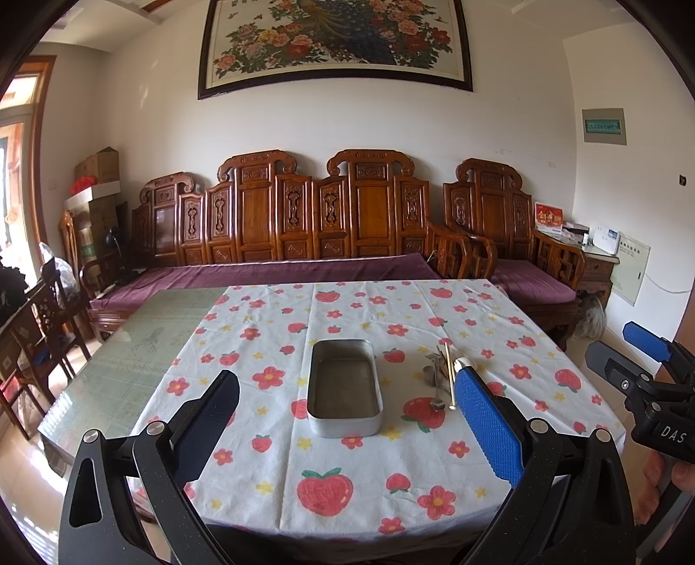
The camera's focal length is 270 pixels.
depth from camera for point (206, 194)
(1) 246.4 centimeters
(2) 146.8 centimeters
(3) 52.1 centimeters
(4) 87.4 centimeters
2
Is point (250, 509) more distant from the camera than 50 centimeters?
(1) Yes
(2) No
2
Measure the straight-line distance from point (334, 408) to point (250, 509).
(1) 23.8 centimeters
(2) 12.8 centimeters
1
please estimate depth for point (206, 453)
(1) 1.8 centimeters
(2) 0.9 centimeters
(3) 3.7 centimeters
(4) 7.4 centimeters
4
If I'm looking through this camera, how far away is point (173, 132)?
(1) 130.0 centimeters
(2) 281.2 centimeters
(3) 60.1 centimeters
1
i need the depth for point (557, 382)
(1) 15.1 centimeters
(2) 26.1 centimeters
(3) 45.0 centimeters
3
